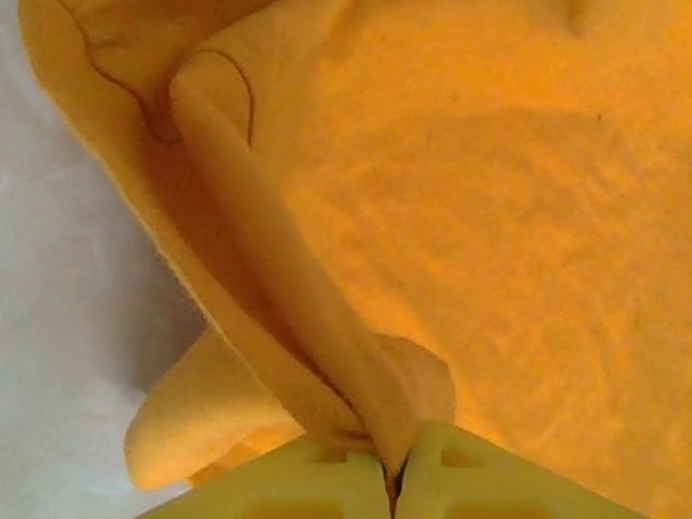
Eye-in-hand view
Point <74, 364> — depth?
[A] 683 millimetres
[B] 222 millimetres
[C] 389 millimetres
B
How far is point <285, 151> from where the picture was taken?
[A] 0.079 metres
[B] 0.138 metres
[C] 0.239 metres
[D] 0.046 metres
C
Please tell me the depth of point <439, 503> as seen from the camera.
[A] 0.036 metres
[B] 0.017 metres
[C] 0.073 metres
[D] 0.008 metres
C
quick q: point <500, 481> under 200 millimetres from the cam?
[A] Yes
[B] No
A
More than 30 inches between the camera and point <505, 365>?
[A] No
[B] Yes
A
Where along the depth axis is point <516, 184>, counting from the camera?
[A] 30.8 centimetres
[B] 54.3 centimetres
A
